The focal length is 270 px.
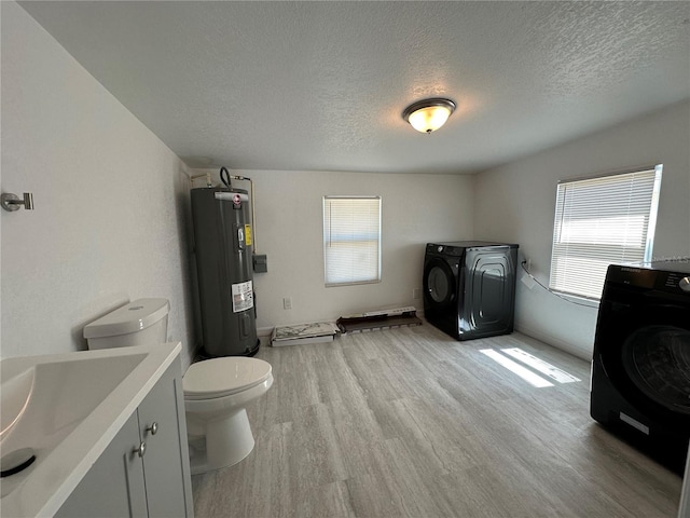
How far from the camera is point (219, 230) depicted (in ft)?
7.75

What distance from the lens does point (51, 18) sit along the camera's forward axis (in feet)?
2.94

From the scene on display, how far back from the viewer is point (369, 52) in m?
1.12

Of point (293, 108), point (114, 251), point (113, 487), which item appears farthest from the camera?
point (293, 108)

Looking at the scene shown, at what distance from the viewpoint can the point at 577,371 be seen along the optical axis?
2.25 meters

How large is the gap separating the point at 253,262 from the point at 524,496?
2.70 meters

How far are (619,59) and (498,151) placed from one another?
1.39m

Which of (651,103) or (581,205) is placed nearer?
(651,103)

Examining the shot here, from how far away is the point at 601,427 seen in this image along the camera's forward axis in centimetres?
165

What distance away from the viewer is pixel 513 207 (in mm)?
3062

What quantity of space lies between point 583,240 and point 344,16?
103 inches

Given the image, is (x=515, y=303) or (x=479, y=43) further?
(x=515, y=303)

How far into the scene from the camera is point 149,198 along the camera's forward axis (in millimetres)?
1776

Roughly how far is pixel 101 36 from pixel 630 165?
3163 millimetres

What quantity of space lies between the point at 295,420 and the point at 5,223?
166 cm

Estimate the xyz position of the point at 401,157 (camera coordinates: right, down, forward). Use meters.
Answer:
(0.55, -1.00, 2.68)

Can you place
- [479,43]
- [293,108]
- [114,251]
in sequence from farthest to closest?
[293,108] > [114,251] > [479,43]

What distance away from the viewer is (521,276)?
9.80ft

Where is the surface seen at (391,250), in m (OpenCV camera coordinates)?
(0.60, -0.10, 3.53)

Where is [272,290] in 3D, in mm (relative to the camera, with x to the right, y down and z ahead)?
(-842, 368, 3168)

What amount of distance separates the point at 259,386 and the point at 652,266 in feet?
7.18

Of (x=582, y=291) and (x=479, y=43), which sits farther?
(x=582, y=291)

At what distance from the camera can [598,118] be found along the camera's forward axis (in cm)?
191
